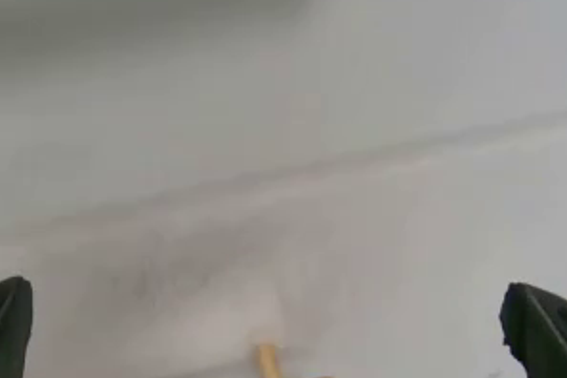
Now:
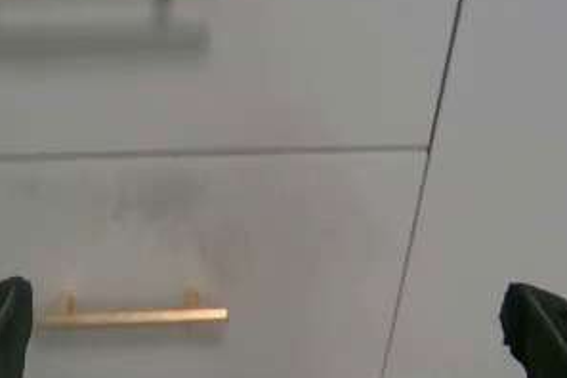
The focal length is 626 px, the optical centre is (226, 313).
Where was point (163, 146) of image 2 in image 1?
[221, 194]
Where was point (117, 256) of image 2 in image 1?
[156, 334]
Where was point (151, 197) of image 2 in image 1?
[203, 260]
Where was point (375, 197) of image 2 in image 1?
[519, 188]
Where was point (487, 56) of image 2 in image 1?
out of view
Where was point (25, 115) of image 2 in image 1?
out of view
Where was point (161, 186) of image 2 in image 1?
[217, 243]
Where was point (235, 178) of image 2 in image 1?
[328, 209]
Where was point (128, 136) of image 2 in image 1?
[166, 194]
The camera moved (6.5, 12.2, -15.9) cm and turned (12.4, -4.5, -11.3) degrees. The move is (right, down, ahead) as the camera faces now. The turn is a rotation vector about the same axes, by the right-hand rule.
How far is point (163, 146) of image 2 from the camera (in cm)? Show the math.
Match in image 1: (221, 194)
Lens distortion: small
Corrected for the turn = (221, 194) rotated by (-12.4, 4.5, 11.3) degrees = (280, 336)
Shift in y = 336 - 146 = 190 px
Pixels from centre = 336 - 313 = 23 px
Depth = (focal length × move down - pixels from centre × move ahead) / shift = (626 × 12.2 - 23 × (-15.9)) / 190 = (7637.2 - (-365.7)) / 190 = 8002.9 / 190 = 42.1 cm
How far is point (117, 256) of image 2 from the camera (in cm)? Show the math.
Match in image 1: (156, 334)
Lens distortion: small
Corrected for the turn = (156, 334) rotated by (-12.4, 4.5, 11.3) degrees = (188, 462)
Shift in y = 462 - 256 = 206 px
Pixels from centre = 462 - 313 = 149 px
Depth = (focal length × move down - pixels from centre × move ahead) / shift = (626 × 12.2 - 149 × (-15.9)) / 206 = (7637.2 - (-2369.1)) / 206 = 10006.3 / 206 = 48.6 cm
